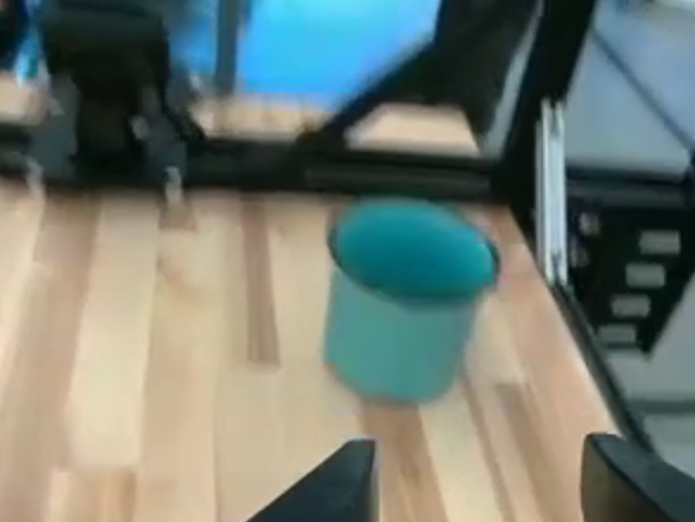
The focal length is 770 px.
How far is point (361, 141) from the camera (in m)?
0.752
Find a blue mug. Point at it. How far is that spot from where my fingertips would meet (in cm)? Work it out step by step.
Where the fingertips would meet: at (477, 472), depth ≈ 11.0 cm
Blue mug: at (416, 259), depth ≈ 53.1 cm
Forward = object depth - fingertip depth = 53.1 - 11.0 = 42.1 cm
Right of the fingertips ≈ -0.3 cm
Down from the fingertips ≈ -7.3 cm
Straight-line distance = sqrt(forward^2 + right^2 + down^2) = sqrt(42.1^2 + (-0.3)^2 + (-7.3)^2) = 42.7 cm
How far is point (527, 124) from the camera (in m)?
0.684
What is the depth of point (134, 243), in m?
0.596
